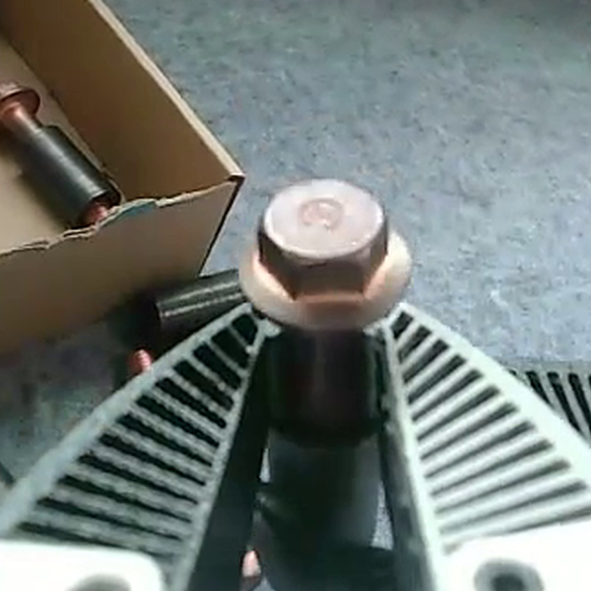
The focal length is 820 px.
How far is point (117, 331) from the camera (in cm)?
24.8
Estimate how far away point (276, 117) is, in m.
0.346
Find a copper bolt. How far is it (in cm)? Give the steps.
Location: (329, 267)
Opposite edges: (300, 327), (360, 190)
Span in pixels = sqrt((360 - 300)^2 + (327 - 190)^2) = 150 px
Real span ≈ 1.9 cm
Distance from the camera = focal length * real span / span in pixels = 820 * 1.9 / 150 = 10.4 cm
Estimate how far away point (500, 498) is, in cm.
8.5
